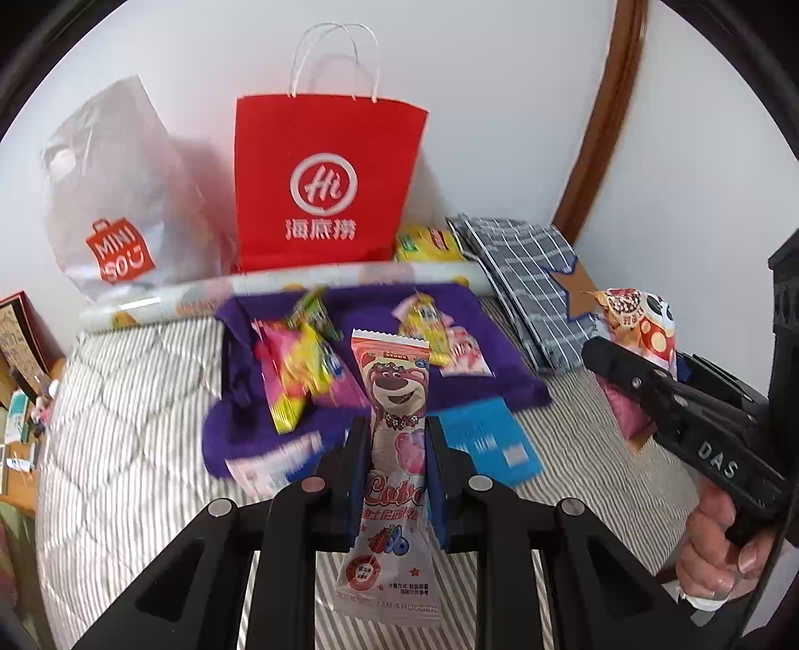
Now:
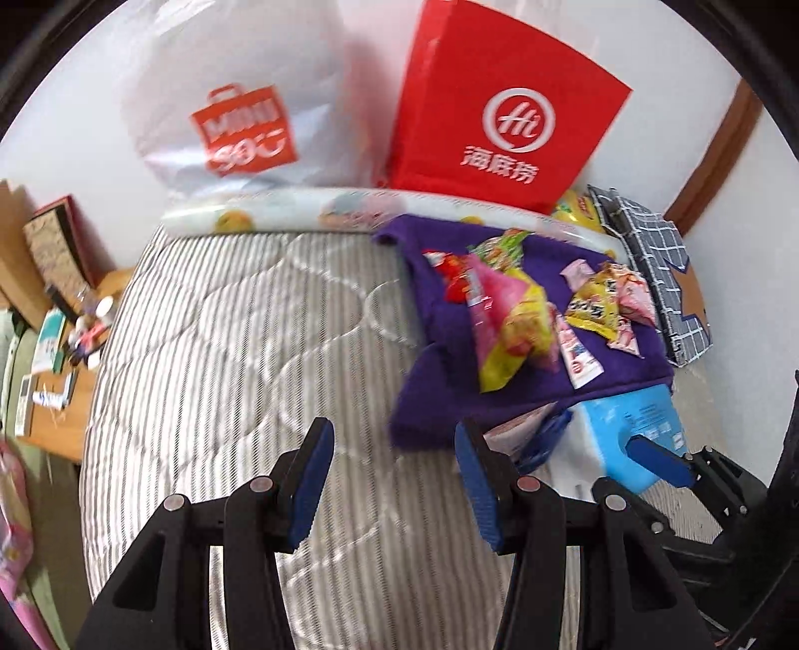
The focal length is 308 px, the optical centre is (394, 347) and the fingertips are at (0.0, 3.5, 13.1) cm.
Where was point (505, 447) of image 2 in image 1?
[261, 472]
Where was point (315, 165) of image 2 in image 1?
[168, 268]
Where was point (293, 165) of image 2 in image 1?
[153, 271]
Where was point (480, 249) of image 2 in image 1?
[291, 312]
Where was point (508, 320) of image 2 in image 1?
[284, 371]
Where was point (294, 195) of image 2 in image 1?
[159, 294]
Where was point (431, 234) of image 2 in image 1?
[254, 307]
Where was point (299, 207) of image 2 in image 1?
[162, 304]
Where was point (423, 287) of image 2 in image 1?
[240, 353]
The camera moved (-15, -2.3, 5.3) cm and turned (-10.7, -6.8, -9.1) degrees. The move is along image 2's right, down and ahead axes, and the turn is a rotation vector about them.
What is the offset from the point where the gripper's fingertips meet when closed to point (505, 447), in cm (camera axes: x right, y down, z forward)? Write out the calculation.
Match in image 1: (261, 472)
Lens distortion: too large to triangulate
Estimated depth ≈ 17.7 cm
Right of the camera ≈ 7.0 cm
Down from the camera ≈ 6.3 cm
From the fingertips = (right, down, depth) - fingertips = (7.0, 6.3, 17.7) - (0.0, 3.5, 13.1) = (7.0, 2.8, 4.6) cm
Between the fingers? no
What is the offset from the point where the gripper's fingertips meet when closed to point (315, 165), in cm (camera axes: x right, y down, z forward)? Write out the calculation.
Match in image 1: (168, 268)
Lens distortion: too large to triangulate
Estimated depth ≈ 25.1 cm
Right of the camera ≈ -7.6 cm
Down from the camera ≈ -17.5 cm
From the fingertips = (right, down, depth) - fingertips = (-7.6, -17.5, 25.1) - (0.0, 3.5, 13.1) = (-7.6, -21.0, 12.0) cm
Between the fingers? no
